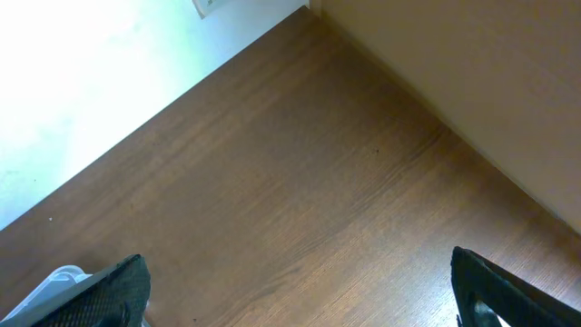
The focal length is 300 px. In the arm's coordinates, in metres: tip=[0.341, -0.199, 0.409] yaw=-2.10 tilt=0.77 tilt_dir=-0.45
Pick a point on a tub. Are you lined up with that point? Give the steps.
Tub: pixel (54, 282)
Going straight down, the gripper lands at: (308, 267)
Offset right in the image: about -0.332 m
Offset up in the image: about -0.021 m
Image right, in the arm's axes = (cos(yaw), sin(yaw)) = (cos(-2.10), sin(-2.10)) = (-0.505, -0.863)
Image up, in the arm's axes = (-sin(yaw), cos(yaw)) = (0.863, -0.505)
Move = offset right * image right + offset up * image up = -0.332 * (-0.505, -0.863) + (-0.021) * (0.863, -0.505) = (0.150, 0.297) m
Target = tip + move = (0.341, -0.199) + (0.150, 0.297) = (0.491, 0.098) m
Distance to move = sqrt(0.150^2 + 0.297^2) = 0.333 m
Lined up (within 0.02 m)? 0.333 >= 0.02, so no
